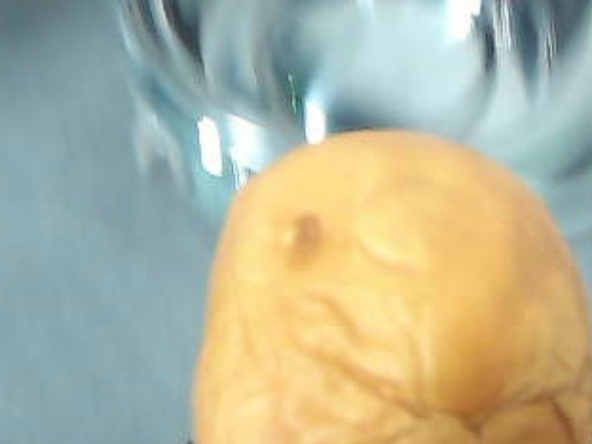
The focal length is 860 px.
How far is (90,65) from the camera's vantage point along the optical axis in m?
0.533

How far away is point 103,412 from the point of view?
0.461 m

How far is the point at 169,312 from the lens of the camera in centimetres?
47.7

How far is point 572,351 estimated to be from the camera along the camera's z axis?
0.289 ft

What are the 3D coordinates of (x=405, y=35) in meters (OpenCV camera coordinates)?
(0.064, -0.110, 0.505)

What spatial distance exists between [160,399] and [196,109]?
17.0 cm

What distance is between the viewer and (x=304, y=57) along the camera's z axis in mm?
503

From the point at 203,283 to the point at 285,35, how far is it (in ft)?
0.488

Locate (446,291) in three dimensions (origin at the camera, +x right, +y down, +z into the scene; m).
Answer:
(0.015, 0.007, 0.085)

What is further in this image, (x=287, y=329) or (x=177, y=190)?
(x=177, y=190)

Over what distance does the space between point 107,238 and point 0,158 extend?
0.080m

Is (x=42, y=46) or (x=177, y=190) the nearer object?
(x=177, y=190)

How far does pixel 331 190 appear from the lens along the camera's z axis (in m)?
0.097

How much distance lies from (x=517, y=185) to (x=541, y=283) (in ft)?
0.052

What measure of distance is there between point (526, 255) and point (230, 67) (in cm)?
40.5

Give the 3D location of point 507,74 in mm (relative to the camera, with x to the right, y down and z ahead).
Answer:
(117, -82, 468)

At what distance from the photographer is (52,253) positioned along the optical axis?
49.3 cm

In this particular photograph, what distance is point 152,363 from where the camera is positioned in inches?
18.44

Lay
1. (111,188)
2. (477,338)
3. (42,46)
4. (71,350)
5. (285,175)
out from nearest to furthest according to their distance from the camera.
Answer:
(477,338) → (285,175) → (71,350) → (111,188) → (42,46)

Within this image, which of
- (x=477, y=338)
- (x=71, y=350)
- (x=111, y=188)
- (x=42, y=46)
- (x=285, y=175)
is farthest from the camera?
(x=42, y=46)

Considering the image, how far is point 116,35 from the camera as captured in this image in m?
0.539

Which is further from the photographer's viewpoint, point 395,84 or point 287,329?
point 395,84
